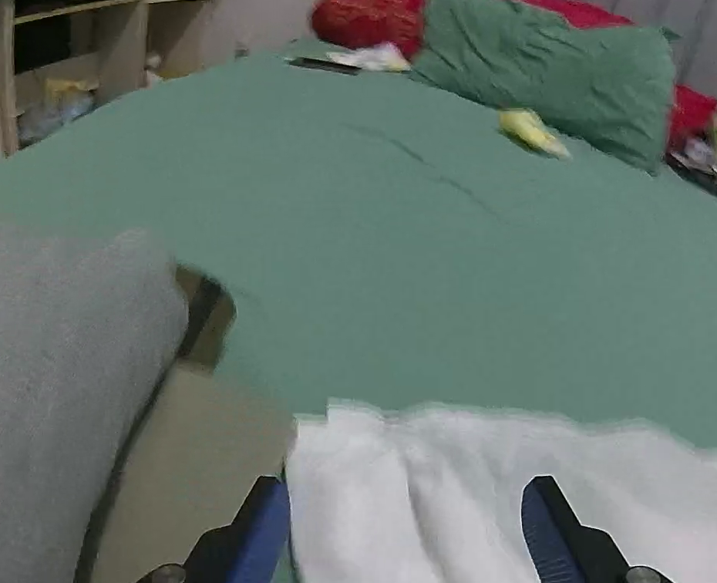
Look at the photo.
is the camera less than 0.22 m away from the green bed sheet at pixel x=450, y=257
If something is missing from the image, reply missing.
no
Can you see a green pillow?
yes
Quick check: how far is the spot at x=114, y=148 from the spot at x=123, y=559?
0.487 m
